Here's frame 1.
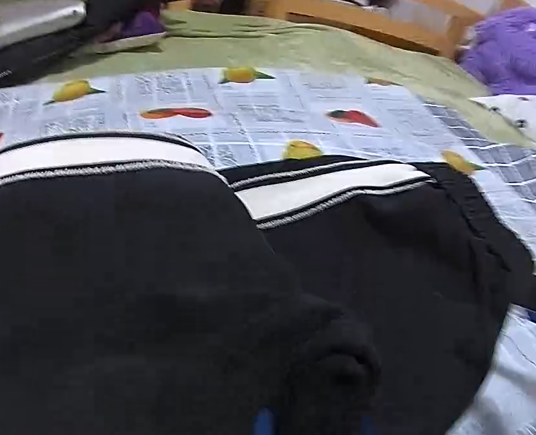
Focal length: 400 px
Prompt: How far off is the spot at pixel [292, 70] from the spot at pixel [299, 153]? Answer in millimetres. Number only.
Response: 248

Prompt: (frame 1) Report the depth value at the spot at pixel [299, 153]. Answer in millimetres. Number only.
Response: 430

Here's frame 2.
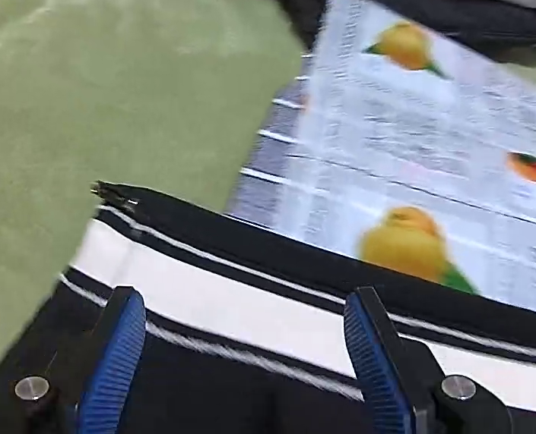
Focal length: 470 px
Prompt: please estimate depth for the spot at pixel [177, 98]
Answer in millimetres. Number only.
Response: 320

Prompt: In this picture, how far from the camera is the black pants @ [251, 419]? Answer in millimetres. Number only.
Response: 169

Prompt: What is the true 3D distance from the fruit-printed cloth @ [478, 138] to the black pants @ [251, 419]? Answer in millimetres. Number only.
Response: 286

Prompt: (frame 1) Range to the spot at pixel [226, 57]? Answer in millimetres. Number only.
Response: 704

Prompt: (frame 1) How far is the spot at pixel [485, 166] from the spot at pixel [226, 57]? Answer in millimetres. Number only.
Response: 488

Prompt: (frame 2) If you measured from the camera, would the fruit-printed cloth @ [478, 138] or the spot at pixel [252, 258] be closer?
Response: spot at pixel [252, 258]

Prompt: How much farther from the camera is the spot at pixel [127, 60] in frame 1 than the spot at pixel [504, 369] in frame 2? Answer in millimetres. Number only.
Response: 432

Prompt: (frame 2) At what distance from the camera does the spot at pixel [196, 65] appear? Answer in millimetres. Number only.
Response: 354

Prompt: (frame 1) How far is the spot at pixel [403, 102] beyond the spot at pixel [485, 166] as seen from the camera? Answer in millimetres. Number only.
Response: 90

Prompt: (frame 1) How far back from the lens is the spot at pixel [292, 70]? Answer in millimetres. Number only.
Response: 611

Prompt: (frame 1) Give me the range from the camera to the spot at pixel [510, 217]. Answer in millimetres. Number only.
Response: 441

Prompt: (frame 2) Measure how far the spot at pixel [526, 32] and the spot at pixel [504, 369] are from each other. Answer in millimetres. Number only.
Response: 446

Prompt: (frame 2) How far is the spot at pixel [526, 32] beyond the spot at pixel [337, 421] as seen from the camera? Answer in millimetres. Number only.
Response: 295

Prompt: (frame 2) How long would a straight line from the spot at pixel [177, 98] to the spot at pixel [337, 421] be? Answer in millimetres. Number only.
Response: 240

